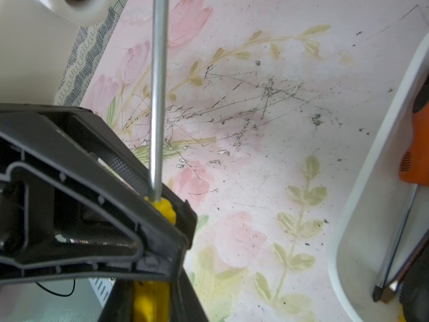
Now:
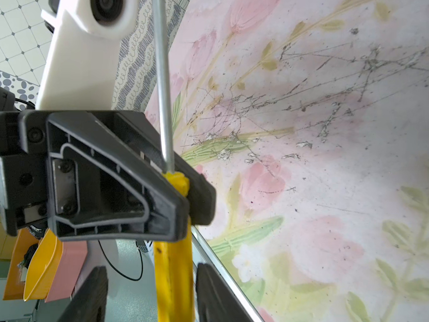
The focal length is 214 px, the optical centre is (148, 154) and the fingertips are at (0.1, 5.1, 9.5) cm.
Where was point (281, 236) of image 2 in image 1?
[207, 232]
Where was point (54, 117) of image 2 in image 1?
out of view
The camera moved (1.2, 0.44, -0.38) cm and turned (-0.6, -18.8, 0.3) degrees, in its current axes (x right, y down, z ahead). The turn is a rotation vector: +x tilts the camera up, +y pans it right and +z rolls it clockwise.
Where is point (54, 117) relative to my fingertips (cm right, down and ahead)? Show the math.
In image 1: out of view, so can't triangulate
Depth by eye ≈ 10.7 cm
Right of the camera = (x − centre x) × depth / focal length = (54 − 148) × 10.7 / 214 = -4.7 cm
Down from the camera = (y − centre y) × depth / focal length = (117 − 154) × 10.7 / 214 = -1.8 cm
Offset = (right, down, depth) − fingertips = (-4.7, -1.8, 10.7) − (0.1, 5.1, 9.5) = (-4.8, -6.9, 1.2) cm
If I closed now, would that point be between the fingertips? no
